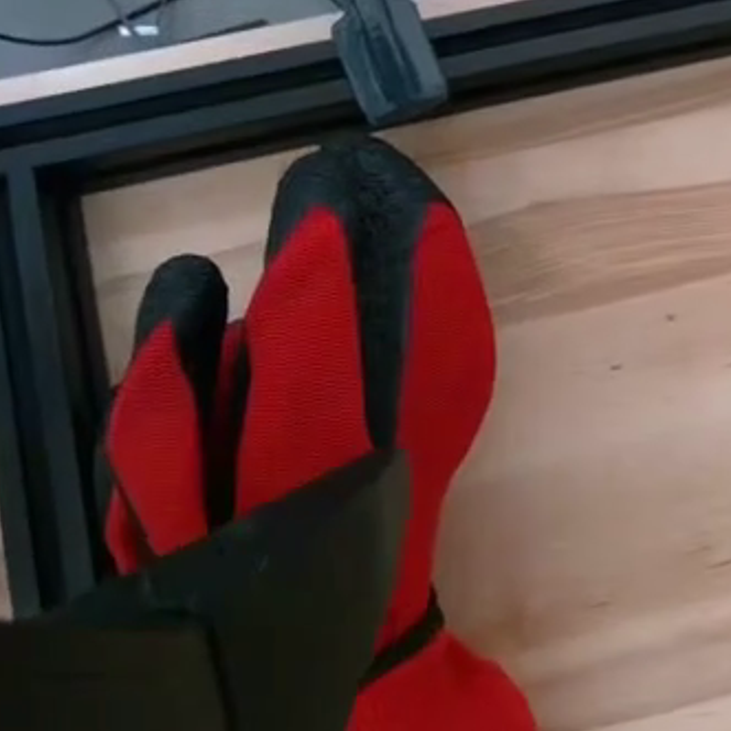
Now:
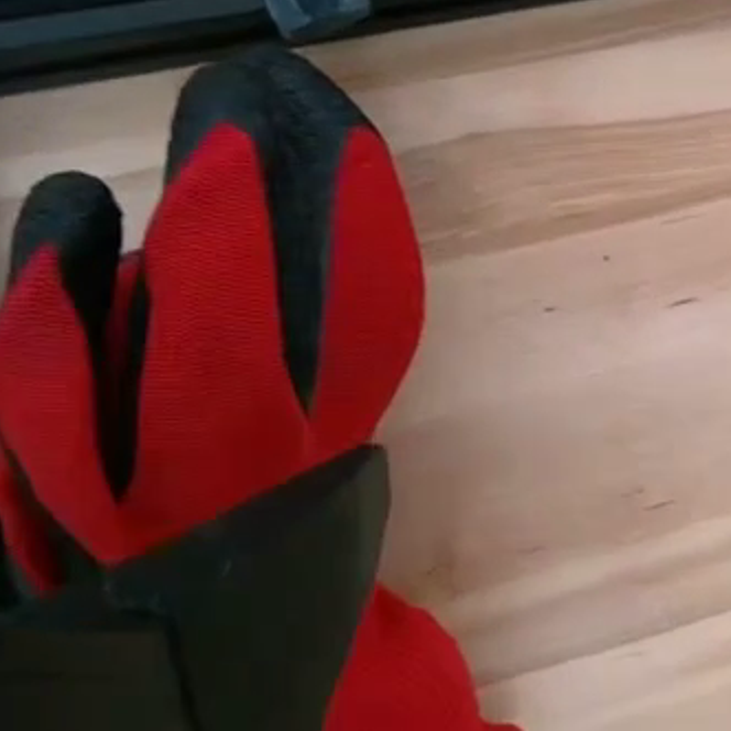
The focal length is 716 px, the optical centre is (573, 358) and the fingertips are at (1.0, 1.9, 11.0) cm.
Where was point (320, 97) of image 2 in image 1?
[401, 178]
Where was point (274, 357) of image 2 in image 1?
[356, 416]
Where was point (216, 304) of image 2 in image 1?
[307, 367]
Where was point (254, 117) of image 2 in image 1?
[341, 200]
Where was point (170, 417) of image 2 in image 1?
[265, 470]
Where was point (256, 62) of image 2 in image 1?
[346, 148]
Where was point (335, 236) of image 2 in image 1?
[413, 303]
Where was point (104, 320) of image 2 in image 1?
[212, 383]
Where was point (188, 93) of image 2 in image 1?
[285, 181]
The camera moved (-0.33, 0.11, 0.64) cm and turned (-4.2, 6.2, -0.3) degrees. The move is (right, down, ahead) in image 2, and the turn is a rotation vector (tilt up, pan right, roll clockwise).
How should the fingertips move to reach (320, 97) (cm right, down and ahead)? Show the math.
Match in image 1: (401, 178)
Lens distortion: small
With the camera's turn undone = (401, 178) rotated by (4.2, -6.2, 0.3) degrees = (313, 113)
Disparity in y = 113 - 97 = 16 px
Pixels from centre = 113 - 358 = -245 px
Depth = (focal length * move down - pixels from centre * move ahead) / disparity = (716 * 0.11 - (-245) * 0.64) / 16 = (78.76 - (-156.8)) / 16 = 235.56 / 16 = 14.7 cm
Right of the camera = (x - centre x) * depth / focal length = (320 - 573) * 14.7 / 716 = -5.2 cm
Down from the camera = (y - centre y) * depth / focal length = (97 - 358) * 14.7 / 716 = -5.4 cm
From the fingertips = (right, down, depth) - fingertips = (-5.2, -5.4, 14.7) - (1.0, 1.9, 11.0) = (-6.2, -7.3, 3.7) cm
Between the fingers? no
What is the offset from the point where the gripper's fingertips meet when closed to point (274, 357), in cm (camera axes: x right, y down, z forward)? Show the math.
Match in image 1: (356, 416)
Lens distortion: small
With the camera's turn undone = (356, 416) rotated by (4.2, -6.2, 0.3) degrees = (269, 363)
Disparity in y = 363 - 357 = 6 px, too small to triangulate
Depth by eye ≈ 12.2 cm
Right of the camera = (x - centre x) * depth / focal length = (274 - 573) * 12.2 / 716 = -5.1 cm
Down from the camera = (y - centre y) * depth / focal length = (357 - 358) * 12.2 / 716 = 0.0 cm
From the fingertips = (right, down, depth) - fingertips = (-5.1, 0.0, 12.2) - (1.0, 1.9, 11.0) = (-6.1, -1.9, 1.2) cm
Between the fingers? no
